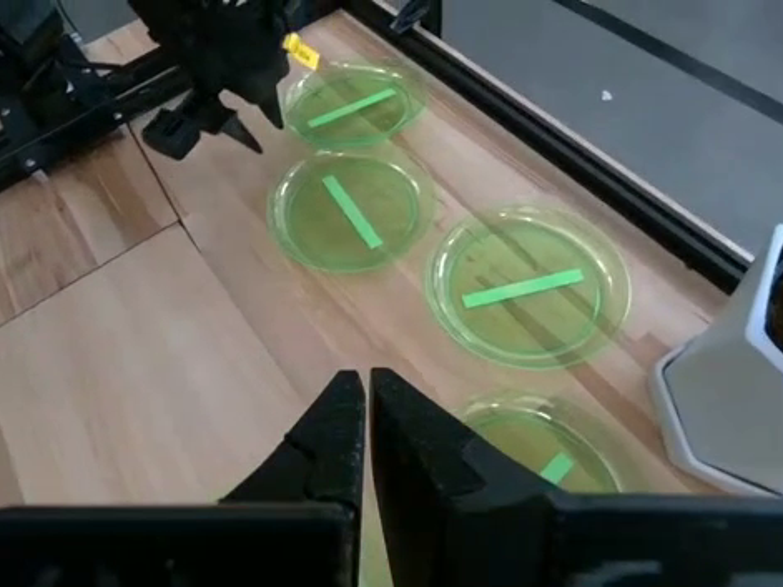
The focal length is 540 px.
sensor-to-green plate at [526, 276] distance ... 45cm.
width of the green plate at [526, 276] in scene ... 16cm.
